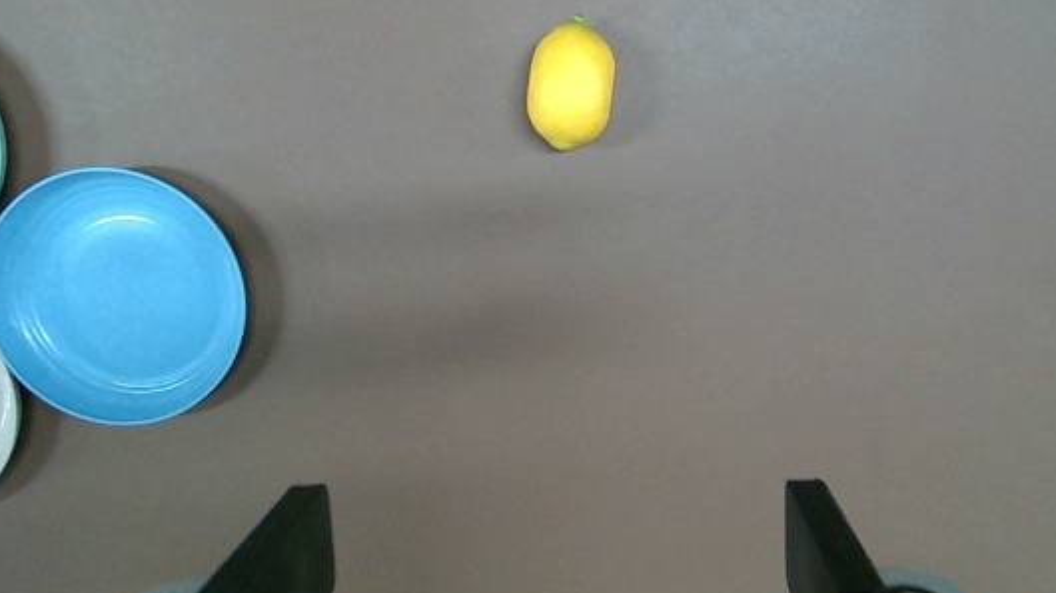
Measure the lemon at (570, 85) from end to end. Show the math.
Actual size: about 8.6 cm
Endpoints: (570, 20), (570, 148)
Apparent size = 148 - 20 = 128 px
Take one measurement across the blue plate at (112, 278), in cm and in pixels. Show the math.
Actual size: about 19.6 cm
Endpoints: (113, 168), (113, 422)
Apparent size = 422 - 168 = 254 px
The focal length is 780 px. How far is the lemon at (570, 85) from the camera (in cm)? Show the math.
Distance = focal length * actual size / apparent size = 780 * 8.6 / 128 = 52.4 cm
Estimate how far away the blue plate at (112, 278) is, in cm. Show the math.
Distance = focal length * actual size / apparent size = 780 * 19.6 / 254 = 60.2 cm
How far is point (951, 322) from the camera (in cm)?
59.6
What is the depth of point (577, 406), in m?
0.608
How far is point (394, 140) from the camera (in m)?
0.577
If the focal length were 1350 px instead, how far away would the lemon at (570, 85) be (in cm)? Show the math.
Distance = focal length * actual size / apparent size = 1350 * 8.6 / 128 = 90.7 cm
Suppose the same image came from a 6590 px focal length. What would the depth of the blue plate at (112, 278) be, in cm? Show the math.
Distance = focal length * actual size / apparent size = 6590 * 19.6 / 254 = 508.5 cm
